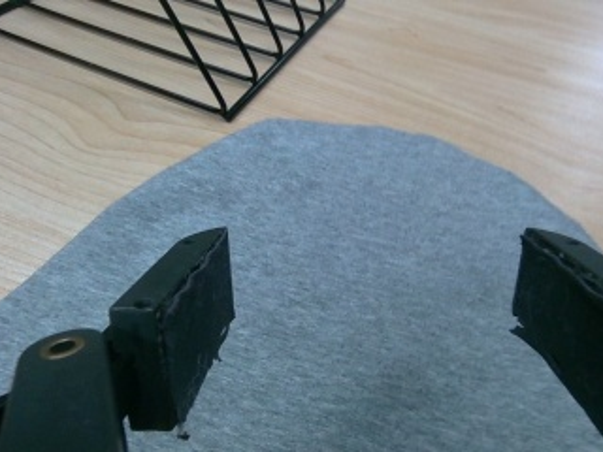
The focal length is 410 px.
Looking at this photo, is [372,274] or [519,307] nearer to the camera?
[519,307]

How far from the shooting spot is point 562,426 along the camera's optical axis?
0.136m

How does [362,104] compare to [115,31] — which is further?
[115,31]

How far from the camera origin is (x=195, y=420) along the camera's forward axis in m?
0.140

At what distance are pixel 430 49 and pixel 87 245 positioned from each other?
9.54 inches

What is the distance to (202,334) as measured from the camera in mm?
82

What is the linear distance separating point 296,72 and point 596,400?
23.5 centimetres

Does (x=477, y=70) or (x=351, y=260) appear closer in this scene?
(x=351, y=260)

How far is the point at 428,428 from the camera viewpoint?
0.135 m

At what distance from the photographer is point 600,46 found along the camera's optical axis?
286 millimetres

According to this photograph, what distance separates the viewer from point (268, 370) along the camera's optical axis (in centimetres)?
14.8

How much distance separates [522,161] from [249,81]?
164 mm

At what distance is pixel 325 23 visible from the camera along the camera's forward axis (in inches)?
11.53

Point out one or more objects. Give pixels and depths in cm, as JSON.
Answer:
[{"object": "grey fabric hat", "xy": [355, 217], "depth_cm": 18.4}]

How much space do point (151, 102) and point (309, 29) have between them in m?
0.120

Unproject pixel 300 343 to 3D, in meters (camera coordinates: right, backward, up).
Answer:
(0.000, -0.153, -0.044)

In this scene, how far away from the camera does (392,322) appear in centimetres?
15.6

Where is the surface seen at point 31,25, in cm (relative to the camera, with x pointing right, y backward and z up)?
(-17.5, -28.1, 13.1)
